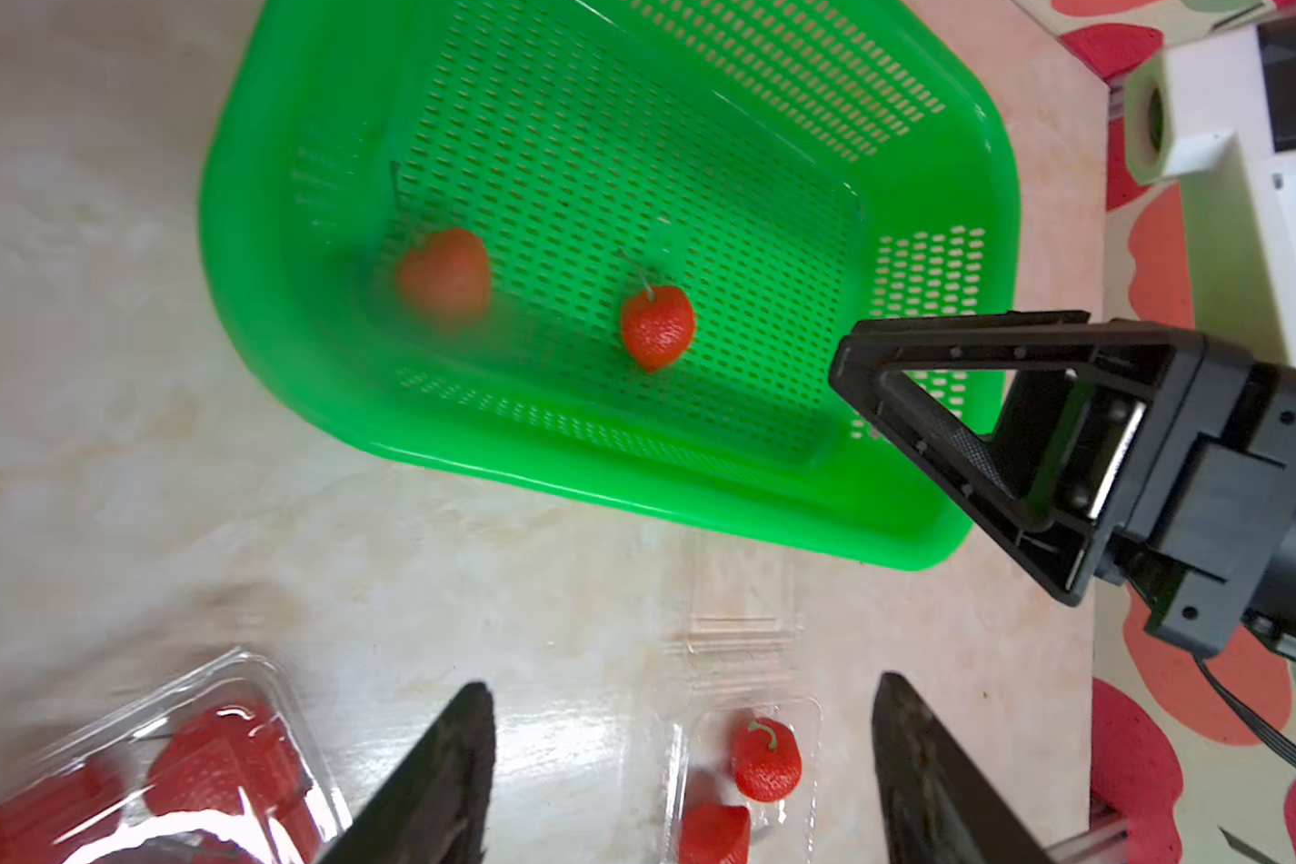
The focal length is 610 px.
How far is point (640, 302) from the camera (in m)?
0.315
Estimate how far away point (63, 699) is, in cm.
21.2
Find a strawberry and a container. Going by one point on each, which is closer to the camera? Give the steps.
Strawberry: pixel (768, 755), depth ~ 33.7 cm
Container: pixel (180, 809), depth ~ 20.3 cm
Depths: 20.3 < 33.7
Closer: container
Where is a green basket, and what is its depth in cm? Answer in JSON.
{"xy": [580, 55], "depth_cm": 31.9}
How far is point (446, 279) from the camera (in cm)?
25.1
